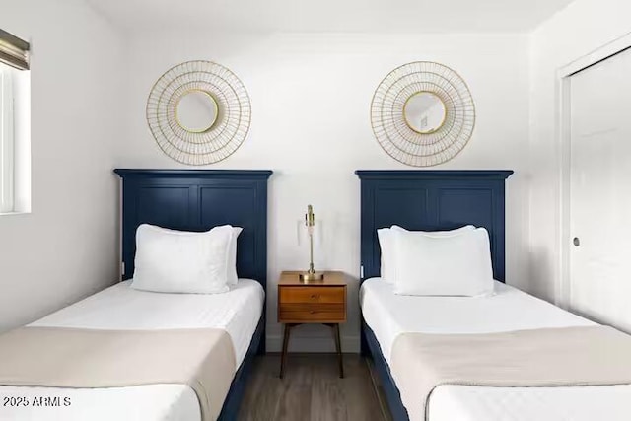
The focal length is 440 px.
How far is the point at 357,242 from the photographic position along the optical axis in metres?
3.32

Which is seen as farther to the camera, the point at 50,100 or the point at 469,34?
the point at 469,34

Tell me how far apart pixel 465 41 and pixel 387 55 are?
60cm

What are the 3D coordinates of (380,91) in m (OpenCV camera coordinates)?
(0.49, -0.90, 3.33)

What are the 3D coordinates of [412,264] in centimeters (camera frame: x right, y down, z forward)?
(61, 34, 274)

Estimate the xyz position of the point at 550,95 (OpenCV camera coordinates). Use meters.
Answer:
(1.62, -0.80, 3.04)

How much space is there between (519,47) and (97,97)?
3068 mm

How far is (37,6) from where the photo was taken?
2316mm

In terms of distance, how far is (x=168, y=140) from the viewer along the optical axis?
10.9 ft

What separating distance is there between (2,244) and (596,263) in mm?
3206

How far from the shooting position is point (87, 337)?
1.87 metres

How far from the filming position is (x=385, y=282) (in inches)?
120

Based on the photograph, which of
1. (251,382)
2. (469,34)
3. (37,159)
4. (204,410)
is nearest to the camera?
(204,410)

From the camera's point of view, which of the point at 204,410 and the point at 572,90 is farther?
the point at 572,90

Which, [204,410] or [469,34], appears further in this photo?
[469,34]

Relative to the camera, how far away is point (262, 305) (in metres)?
3.11

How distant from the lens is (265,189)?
3256 millimetres

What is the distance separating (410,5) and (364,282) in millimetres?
1875

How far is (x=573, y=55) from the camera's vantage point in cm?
277

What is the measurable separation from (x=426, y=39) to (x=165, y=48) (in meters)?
1.98

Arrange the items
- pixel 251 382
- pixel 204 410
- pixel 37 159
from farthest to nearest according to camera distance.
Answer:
pixel 251 382, pixel 37 159, pixel 204 410

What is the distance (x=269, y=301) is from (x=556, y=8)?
2816 mm

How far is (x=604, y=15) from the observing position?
2465 mm
